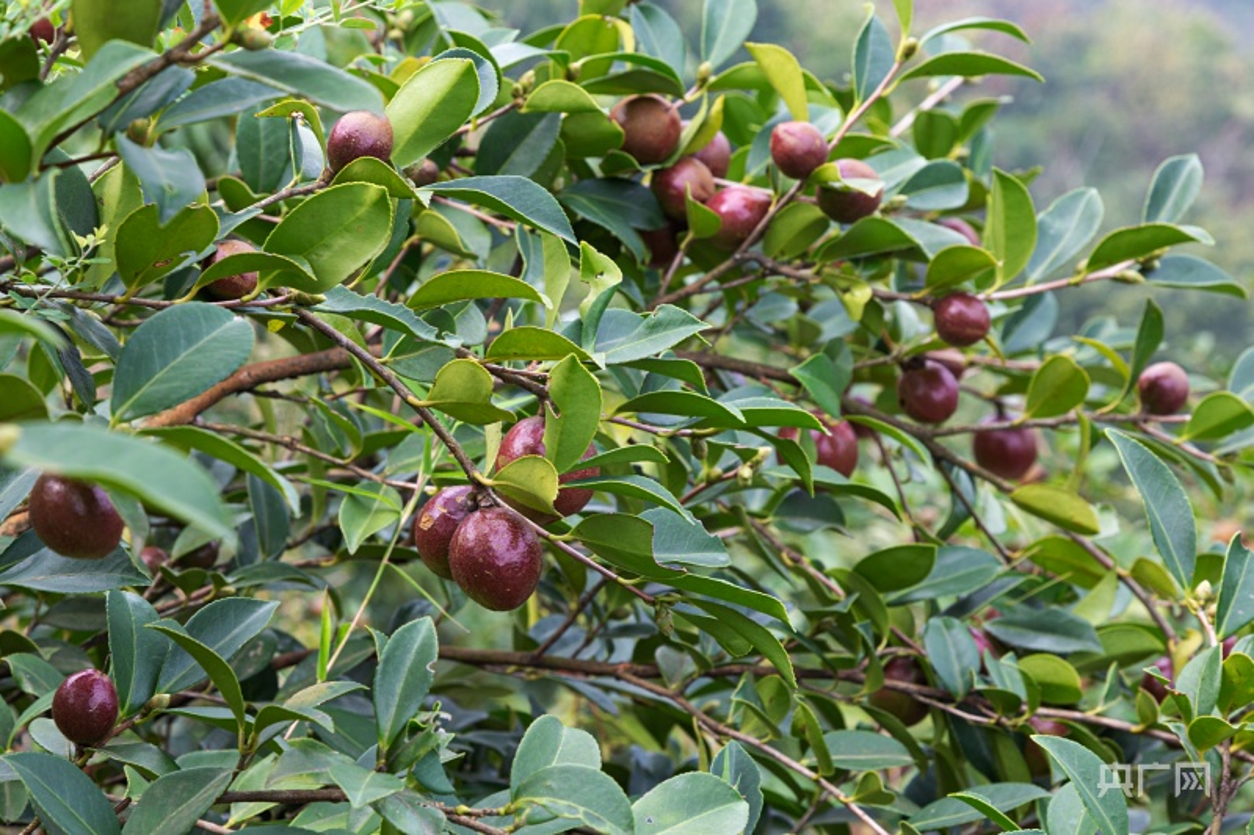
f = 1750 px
Can u tell how long the glossy green leaf at (1162, 506) is
Options: 75 millimetres | 137 millimetres | 41 millimetres

75 millimetres

25 millimetres: is the round fruit on branch at (496, 558) wider than that?
Options: Yes | No

Yes

Please identify which of the glossy green leaf at (1162, 506) and the round fruit on branch at (496, 558) is nearest the camera.
Options: the glossy green leaf | the round fruit on branch

the round fruit on branch

